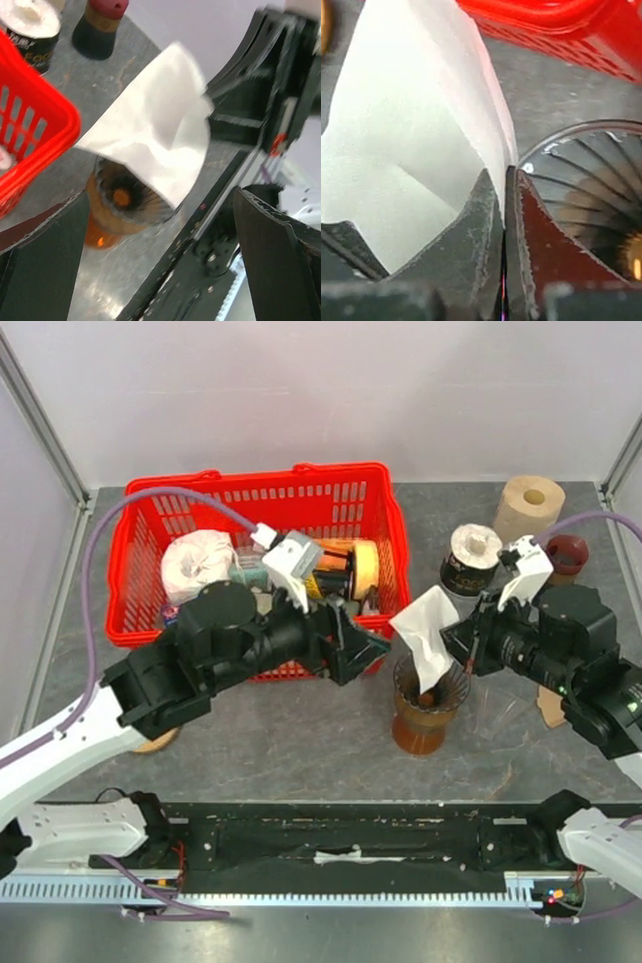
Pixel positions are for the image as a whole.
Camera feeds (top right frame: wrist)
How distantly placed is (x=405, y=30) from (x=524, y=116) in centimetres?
34.8

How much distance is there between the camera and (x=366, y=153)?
0.145 meters

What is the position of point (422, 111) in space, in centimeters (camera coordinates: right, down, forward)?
(-1.4, -1.2, 13.6)

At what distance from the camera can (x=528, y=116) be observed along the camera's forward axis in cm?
47.0

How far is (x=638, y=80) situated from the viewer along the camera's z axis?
1.256 ft

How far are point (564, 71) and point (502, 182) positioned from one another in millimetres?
344

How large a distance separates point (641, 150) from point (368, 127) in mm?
135

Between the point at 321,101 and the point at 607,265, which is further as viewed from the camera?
the point at 321,101

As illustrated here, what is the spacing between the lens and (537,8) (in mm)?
204

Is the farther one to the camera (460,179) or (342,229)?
(342,229)

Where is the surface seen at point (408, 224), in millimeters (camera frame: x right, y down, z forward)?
(-19, 17, 152)

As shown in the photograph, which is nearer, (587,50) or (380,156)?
(380,156)

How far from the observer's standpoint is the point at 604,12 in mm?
202

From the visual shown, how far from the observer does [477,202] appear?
0.117 metres

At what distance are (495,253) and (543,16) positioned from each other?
0.425 feet

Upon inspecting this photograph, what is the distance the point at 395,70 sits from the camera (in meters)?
0.133

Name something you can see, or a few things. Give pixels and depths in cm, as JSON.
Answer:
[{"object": "filter", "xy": [405, 106], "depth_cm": 13.7}]

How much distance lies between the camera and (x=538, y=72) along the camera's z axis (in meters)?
0.471
